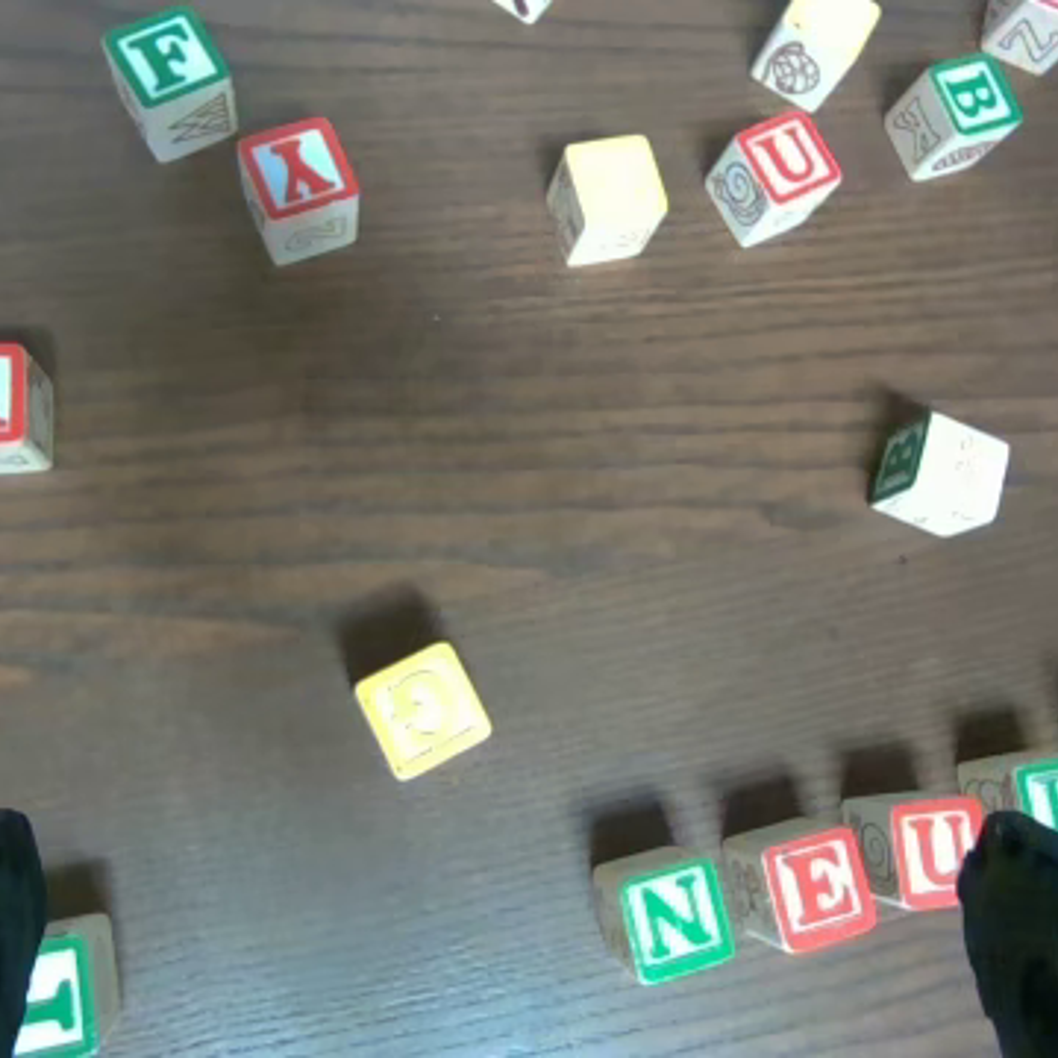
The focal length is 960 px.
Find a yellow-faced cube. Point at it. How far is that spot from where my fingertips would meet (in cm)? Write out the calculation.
Where the fingertips would meet: pixel (485, 867), depth ≈ 9.5 cm
Yellow-faced cube: pixel (424, 715), depth ≈ 27.1 cm
Forward = object depth - fingertip depth = 27.1 - 9.5 = 17.6 cm
Right of the fingertips ≈ -1.9 cm
Down from the fingertips ≈ 1.9 cm
Distance = √(forward² + right² + down²) = √(17.6² + (-1.9)² + 1.9²) = 17.8 cm
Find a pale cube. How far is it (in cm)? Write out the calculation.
Position in the image: (947, 459)
Edges: (884, 451), (998, 500)
Size in the image = √((998 - 884)² + (500 - 451)²) = 124 px
Real size ≈ 4.0 cm
Depth = focal length × real size / size in the image = 960 × 4.0 / 124 = 31.0 cm
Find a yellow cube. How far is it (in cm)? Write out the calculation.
Position in the image: (609, 204)
Edges: (595, 143), (618, 256)
Size in the image = √((618 - 595)² + (256 - 143)²) = 115 px
Real size ≈ 3.8 cm
Depth = focal length × real size / size in the image = 960 × 3.8 / 115 = 31.7 cm
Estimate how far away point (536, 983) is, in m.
0.290
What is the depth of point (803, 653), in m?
0.326
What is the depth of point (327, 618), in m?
0.302
